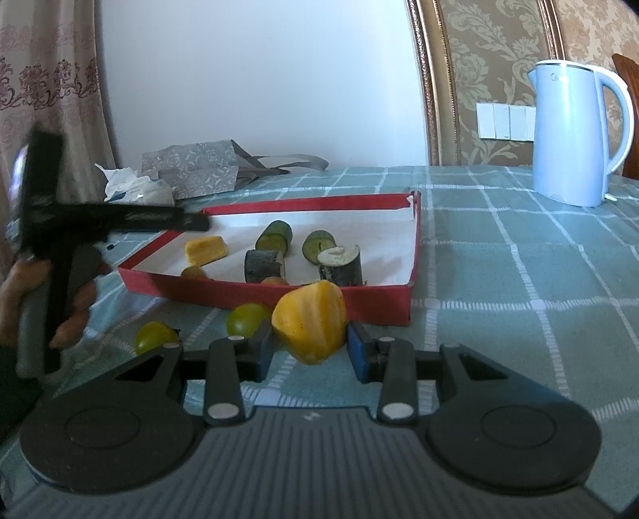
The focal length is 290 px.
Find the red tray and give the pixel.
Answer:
[413,239]

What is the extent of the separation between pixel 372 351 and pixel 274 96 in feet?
2.847

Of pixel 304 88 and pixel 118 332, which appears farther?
pixel 304 88

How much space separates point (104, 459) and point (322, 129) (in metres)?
0.864

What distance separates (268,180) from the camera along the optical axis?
2.240 feet

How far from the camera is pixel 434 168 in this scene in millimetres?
584

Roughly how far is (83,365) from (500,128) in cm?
85.4

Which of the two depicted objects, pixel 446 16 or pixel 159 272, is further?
pixel 446 16

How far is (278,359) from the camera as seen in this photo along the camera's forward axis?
7.45 inches

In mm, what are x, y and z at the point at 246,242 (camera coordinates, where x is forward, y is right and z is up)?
(369, -80, 14)

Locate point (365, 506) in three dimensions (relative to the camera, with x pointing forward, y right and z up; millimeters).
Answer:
(32, 8, -38)

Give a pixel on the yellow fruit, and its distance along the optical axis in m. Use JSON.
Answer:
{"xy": [309, 321], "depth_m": 0.120}

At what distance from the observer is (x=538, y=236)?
267 millimetres

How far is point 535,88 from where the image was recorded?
13.25 inches

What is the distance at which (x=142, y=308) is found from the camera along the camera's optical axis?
0.887 feet

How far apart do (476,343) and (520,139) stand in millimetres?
652

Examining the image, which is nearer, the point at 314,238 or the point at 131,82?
the point at 314,238

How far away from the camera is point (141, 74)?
876 mm

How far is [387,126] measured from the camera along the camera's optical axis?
2.429 ft
